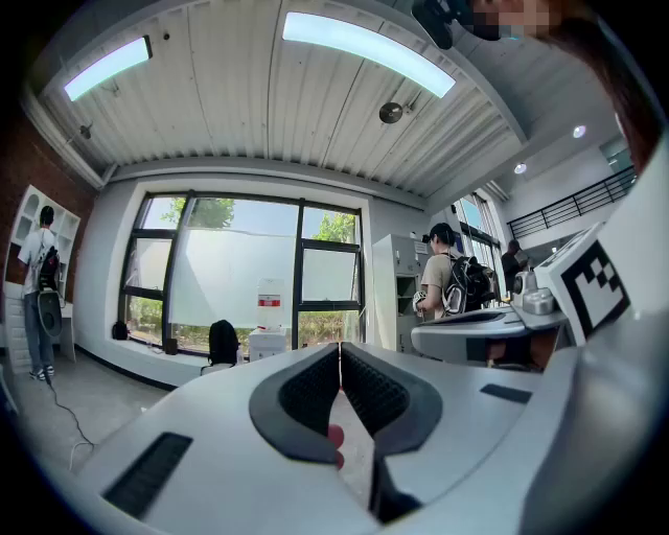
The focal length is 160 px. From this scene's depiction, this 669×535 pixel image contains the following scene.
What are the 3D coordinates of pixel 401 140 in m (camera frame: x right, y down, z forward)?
(0.766, -1.475, 1.490)

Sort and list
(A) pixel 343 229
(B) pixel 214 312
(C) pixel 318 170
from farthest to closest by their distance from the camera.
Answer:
(A) pixel 343 229, (C) pixel 318 170, (B) pixel 214 312

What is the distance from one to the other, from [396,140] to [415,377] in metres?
2.200

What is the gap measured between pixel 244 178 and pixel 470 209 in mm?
6010

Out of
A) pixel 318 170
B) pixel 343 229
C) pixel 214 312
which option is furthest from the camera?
pixel 343 229

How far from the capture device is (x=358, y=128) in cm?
138.2

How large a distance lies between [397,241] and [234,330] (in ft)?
6.803

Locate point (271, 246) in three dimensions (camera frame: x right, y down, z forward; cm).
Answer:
(-86.7, -26.3, 199.9)

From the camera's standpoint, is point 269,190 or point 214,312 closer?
point 214,312

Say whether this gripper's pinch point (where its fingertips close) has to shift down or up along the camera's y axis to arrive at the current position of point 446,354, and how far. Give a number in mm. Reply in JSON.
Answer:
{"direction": "down", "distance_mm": 22}

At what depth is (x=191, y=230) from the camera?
168.6 centimetres

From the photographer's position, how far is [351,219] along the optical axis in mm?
2469

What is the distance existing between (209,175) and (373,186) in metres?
2.305

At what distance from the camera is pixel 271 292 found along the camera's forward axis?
1.291 m

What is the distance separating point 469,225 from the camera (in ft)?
12.011

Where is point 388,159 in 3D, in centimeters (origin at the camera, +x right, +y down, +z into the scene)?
(68.2, -141.1, 180.3)

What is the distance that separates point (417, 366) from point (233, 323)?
215.5cm

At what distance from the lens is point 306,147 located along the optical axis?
164.6 cm

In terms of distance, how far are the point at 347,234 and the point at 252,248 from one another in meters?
1.372

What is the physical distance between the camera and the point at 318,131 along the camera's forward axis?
142.5 cm

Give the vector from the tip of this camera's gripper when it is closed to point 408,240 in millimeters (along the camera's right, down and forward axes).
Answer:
(828, -346, 1632)

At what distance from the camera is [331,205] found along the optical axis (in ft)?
7.754

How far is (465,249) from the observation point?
316.5cm

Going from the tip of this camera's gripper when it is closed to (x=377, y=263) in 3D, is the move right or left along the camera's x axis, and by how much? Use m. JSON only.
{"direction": "right", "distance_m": 0.498}

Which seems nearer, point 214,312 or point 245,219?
point 214,312

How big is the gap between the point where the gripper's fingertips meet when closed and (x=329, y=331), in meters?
2.071
